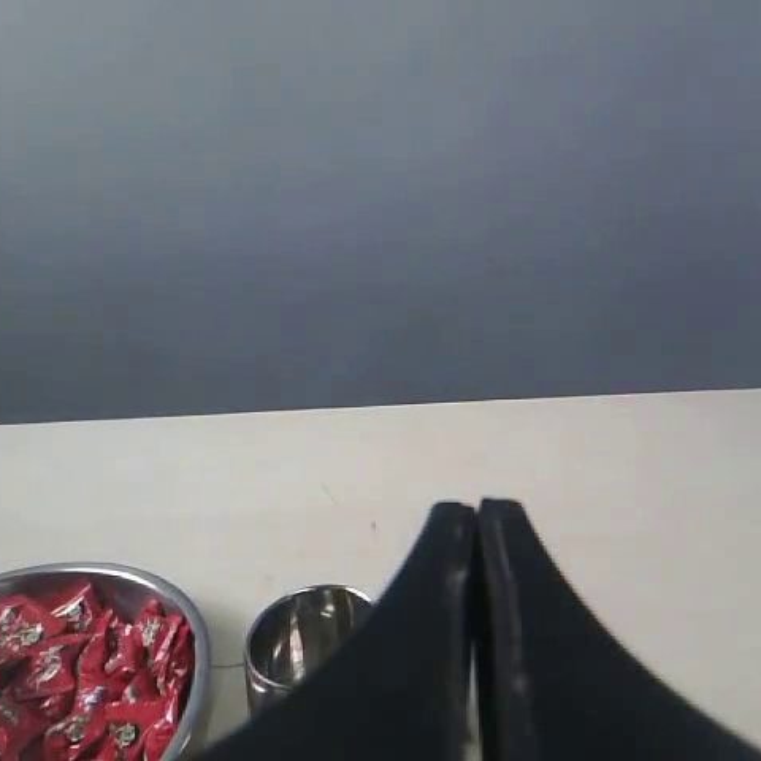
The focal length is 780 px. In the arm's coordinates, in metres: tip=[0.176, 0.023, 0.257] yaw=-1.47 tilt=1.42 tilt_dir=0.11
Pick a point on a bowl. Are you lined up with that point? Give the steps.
Bowl: at (168, 596)
Spot straight below the gripper: below the image
Offset right in the image ≈ -0.195 m
Offset up in the image ≈ 0.250 m
Image right, in the arm's axes = (cos(yaw), sin(yaw)) = (cos(-1.47), sin(-1.47)) = (0.101, -0.995)
Image up, in the arm's axes = (-sin(yaw), cos(yaw)) = (0.995, 0.101)
Move = offset right × image right + offset up × image up = -0.195 × (0.101, -0.995) + 0.250 × (0.995, 0.101) = (0.229, 0.219) m
Target = tip + move = (0.176, 0.023) + (0.229, 0.219) = (0.405, 0.242) m
Length of the move = √(0.229² + 0.219²) = 0.317 m
Lined up (within 0.02 m)? 0.317 ≥ 0.02, so no
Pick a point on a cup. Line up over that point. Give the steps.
Cup: at (297, 639)
Spot straight below the gripper: below the image
Offset right in the image ≈ -0.106 m
Offset up in the image ≈ 0.198 m
Image right, in the arm's axes = (cos(yaw), sin(yaw)) = (cos(-1.47), sin(-1.47)) = (0.101, -0.995)
Image up, in the arm's axes = (-sin(yaw), cos(yaw)) = (0.995, 0.101)
Move = offset right × image right + offset up × image up = -0.106 × (0.101, -0.995) + 0.198 × (0.995, 0.101) = (0.186, 0.125) m
Target = tip + move = (0.176, 0.023) + (0.186, 0.125) = (0.362, 0.148) m
Length of the move = √(0.186² + 0.125²) = 0.224 m
Lined up to begin with (within 0.02 m)? 0.224 ≥ 0.02, so no
